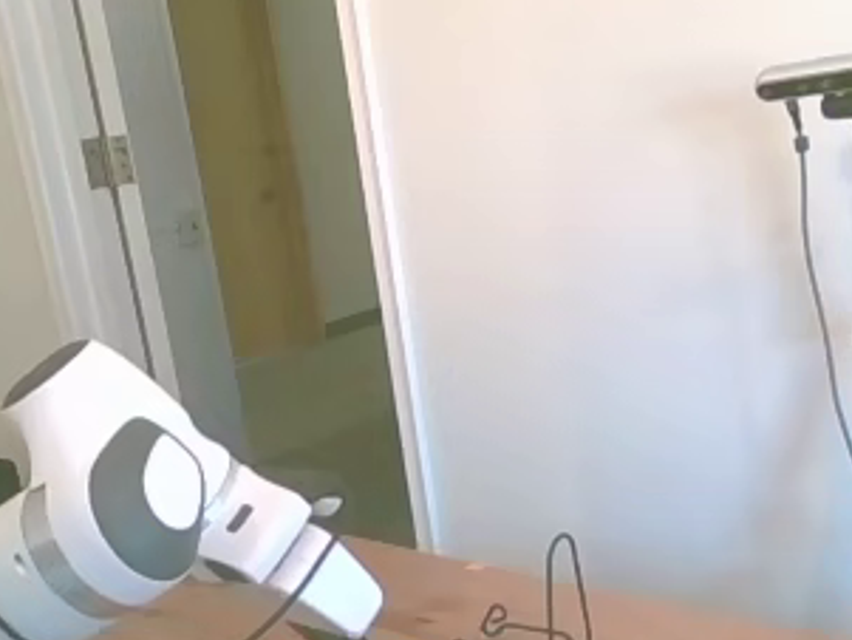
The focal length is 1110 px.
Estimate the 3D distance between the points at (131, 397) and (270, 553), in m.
0.131
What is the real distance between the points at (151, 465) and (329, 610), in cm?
15.8
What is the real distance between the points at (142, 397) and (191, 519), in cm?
9.7
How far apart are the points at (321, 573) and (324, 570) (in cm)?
0.3
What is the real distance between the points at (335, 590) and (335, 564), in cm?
1.7
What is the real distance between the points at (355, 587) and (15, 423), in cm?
23.8
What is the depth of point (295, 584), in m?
0.718
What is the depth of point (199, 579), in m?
0.752
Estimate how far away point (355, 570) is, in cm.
74.1
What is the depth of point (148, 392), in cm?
71.2
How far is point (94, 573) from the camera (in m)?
0.621
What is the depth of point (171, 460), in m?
0.666
